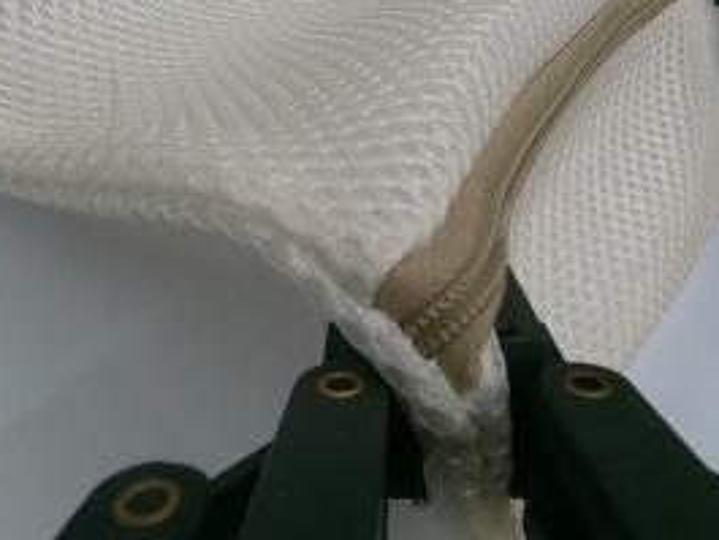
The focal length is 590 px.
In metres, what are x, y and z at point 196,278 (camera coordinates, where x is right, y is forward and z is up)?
(-0.031, 0.114, -0.002)

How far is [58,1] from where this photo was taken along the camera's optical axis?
13.1 cm

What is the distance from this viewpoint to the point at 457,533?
3.31 inches

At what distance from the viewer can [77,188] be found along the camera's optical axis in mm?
90

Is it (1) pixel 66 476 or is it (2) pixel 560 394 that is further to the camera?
(1) pixel 66 476

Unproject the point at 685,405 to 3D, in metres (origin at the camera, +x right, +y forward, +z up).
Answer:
(0.080, 0.144, -0.033)

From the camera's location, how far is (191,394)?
113 millimetres

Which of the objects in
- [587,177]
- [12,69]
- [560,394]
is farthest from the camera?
[587,177]

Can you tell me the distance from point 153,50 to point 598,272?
0.375 feet

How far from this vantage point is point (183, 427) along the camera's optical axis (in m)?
0.109

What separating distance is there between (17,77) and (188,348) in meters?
0.063

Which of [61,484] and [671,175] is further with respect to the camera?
[671,175]

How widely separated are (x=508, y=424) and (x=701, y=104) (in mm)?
148

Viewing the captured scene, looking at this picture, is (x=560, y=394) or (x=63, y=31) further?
(x=63, y=31)

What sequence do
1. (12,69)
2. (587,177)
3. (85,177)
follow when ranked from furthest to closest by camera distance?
1. (587,177)
2. (12,69)
3. (85,177)

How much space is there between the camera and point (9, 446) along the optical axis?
0.326 feet

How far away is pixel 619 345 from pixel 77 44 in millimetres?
135

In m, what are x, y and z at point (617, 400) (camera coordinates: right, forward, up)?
(0.028, 0.065, -0.014)

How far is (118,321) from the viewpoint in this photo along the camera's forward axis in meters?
0.115

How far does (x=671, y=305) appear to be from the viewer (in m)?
0.150

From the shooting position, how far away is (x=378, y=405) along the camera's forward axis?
67 millimetres

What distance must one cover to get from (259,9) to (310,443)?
141 millimetres

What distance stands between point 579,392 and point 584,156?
0.098 m
